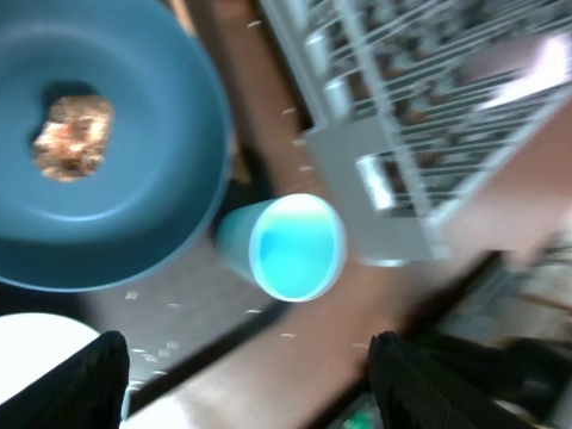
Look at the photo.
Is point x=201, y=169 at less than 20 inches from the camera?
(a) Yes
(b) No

a

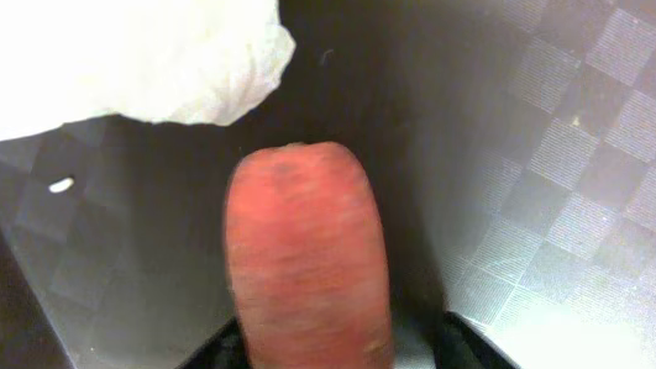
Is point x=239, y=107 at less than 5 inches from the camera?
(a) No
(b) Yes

b

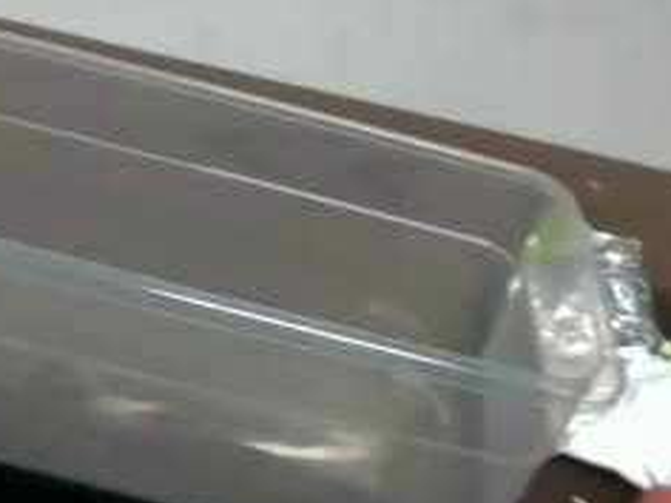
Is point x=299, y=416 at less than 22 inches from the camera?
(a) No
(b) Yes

b

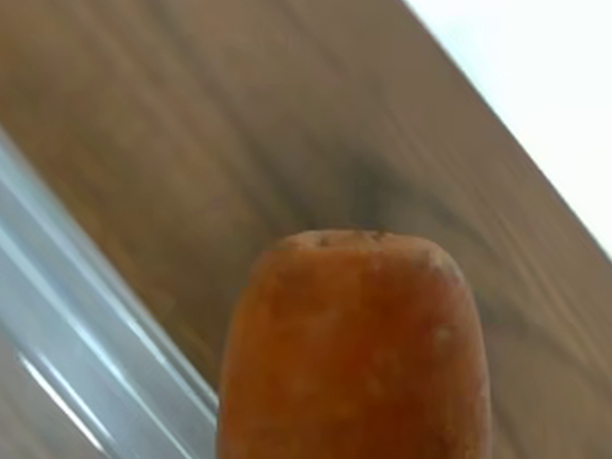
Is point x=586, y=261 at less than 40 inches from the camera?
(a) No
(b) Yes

b

